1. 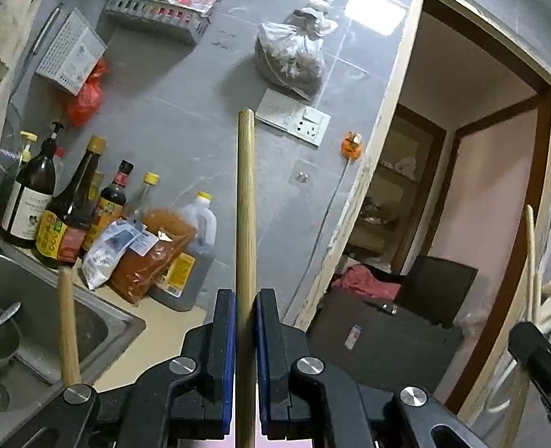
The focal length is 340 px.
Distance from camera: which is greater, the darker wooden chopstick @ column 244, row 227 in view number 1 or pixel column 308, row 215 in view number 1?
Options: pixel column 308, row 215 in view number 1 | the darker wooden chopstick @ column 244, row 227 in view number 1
pixel column 308, row 215 in view number 1
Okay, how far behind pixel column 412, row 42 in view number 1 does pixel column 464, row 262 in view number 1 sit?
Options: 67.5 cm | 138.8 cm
67.5 cm
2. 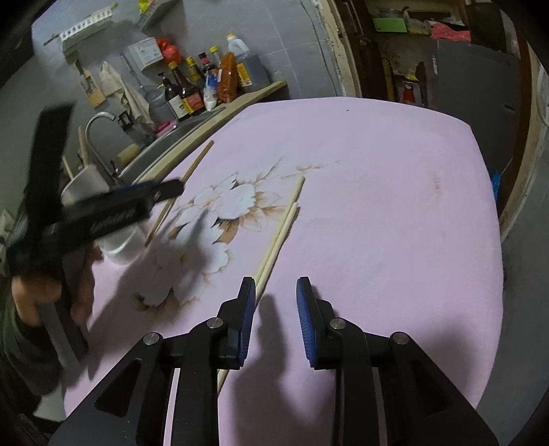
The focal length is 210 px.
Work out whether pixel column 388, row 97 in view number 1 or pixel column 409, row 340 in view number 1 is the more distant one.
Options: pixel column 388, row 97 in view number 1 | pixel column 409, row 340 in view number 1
pixel column 409, row 340 in view number 1
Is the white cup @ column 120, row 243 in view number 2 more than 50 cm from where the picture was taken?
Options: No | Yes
No
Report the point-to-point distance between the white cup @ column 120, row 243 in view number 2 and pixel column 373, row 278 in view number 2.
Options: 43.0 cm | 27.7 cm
27.7 cm
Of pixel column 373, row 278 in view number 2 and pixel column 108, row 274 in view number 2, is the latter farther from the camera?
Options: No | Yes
Yes
